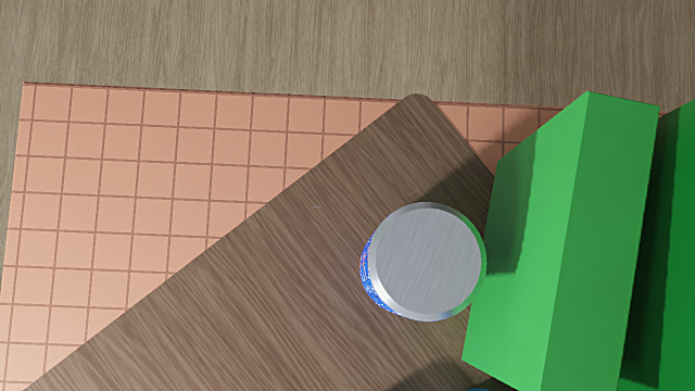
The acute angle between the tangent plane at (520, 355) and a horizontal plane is 90°.
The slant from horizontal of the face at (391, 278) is 0°.
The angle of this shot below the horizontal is 82°.
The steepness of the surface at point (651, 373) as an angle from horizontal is 90°.
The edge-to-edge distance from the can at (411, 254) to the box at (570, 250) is 1.8 cm.
